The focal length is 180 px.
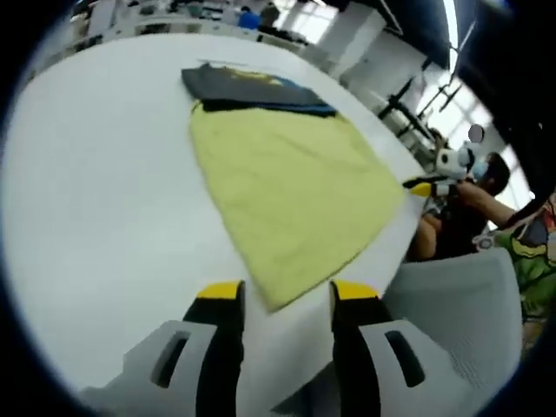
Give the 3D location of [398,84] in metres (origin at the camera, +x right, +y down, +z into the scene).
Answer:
(2.623, -2.779, 3.027)

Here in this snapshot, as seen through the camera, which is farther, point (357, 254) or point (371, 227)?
point (371, 227)

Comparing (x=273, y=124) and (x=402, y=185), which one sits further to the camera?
(x=402, y=185)

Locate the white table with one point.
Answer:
[95,217]

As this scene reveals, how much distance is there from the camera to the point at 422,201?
1.309 feet

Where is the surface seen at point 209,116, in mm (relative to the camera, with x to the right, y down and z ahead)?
(-96, -110, 201)

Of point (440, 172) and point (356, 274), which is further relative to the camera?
point (440, 172)

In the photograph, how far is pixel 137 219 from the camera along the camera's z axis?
0.11 m

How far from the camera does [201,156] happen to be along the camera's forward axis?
0.548 ft

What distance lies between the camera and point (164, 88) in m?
0.20

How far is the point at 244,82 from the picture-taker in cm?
29.5

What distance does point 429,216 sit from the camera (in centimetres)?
73.1

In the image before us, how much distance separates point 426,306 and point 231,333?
22.9 centimetres

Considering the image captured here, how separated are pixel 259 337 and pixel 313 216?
12.7cm

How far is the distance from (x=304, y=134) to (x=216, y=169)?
0.526ft

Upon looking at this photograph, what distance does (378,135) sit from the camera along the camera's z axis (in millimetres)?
511

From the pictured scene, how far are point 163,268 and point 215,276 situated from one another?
39 millimetres

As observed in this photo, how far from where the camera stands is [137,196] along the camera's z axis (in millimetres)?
117

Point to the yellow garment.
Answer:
(295, 191)
